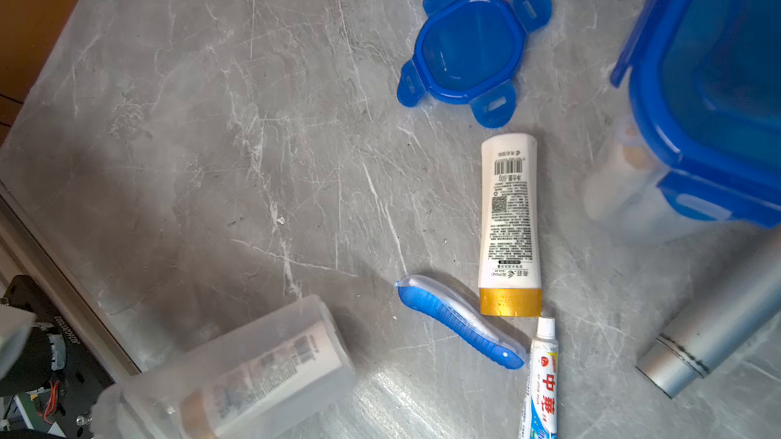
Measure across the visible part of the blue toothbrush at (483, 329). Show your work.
Physical size: about 10.6 cm
Endpoints: (402, 278), (527, 358)
Size in the image = sqrt((527 - 402)^2 + (358 - 278)^2) = 148 px
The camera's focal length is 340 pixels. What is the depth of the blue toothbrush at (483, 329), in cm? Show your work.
Distance = focal length * physical size / size in the image = 340 * 10.6 / 148 = 24.4 cm
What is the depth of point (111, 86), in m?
0.386
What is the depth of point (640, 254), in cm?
23.5
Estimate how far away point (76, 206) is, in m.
0.386
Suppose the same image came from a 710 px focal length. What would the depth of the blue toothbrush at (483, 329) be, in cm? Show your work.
Distance = focal length * physical size / size in the image = 710 * 10.6 / 148 = 50.9 cm
